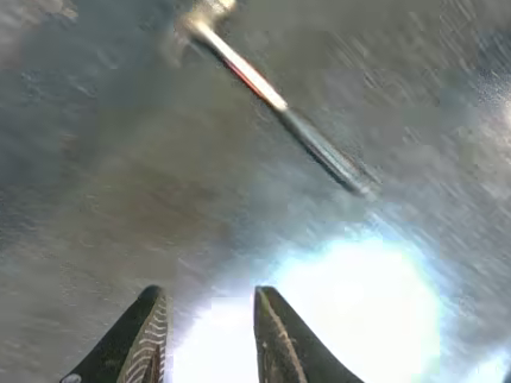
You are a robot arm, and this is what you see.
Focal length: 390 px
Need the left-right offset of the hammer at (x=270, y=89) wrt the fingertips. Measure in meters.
right by 0.041
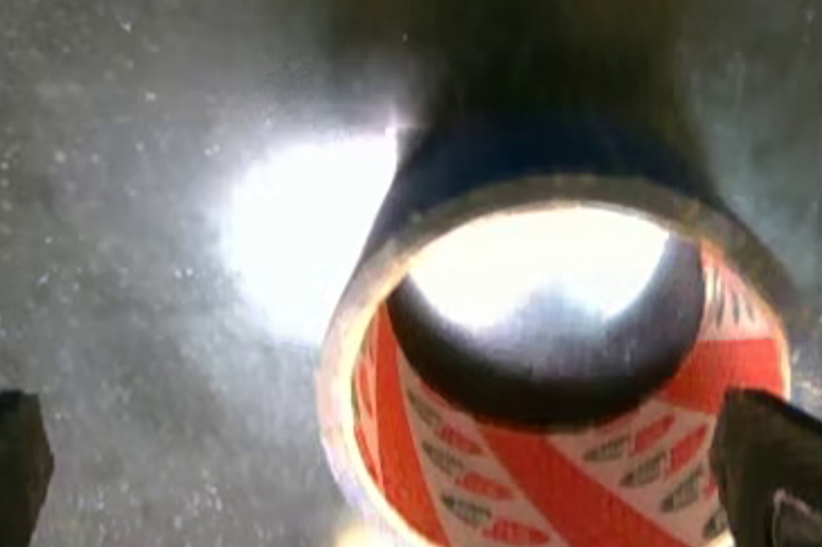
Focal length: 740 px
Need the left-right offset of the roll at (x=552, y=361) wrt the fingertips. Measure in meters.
right by 0.042
